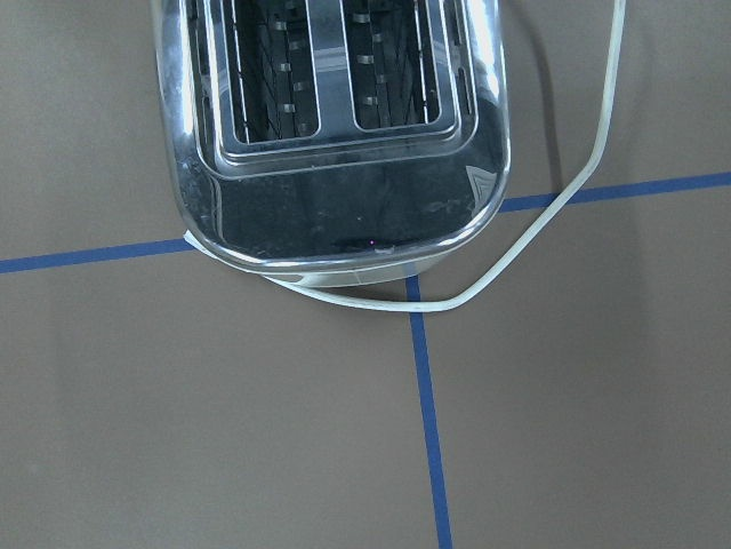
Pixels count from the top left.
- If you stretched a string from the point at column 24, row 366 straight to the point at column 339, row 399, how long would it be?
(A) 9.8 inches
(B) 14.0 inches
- (A) 9.8 inches
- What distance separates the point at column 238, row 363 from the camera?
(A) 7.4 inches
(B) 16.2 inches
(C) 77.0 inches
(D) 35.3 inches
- (B) 16.2 inches
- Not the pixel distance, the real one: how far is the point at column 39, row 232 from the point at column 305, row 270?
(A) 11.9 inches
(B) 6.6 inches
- (A) 11.9 inches
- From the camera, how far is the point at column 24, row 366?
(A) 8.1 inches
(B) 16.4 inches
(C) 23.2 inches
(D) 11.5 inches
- (B) 16.4 inches
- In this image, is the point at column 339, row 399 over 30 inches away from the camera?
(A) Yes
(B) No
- (B) No
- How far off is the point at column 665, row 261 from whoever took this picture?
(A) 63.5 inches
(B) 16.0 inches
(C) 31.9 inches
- (B) 16.0 inches
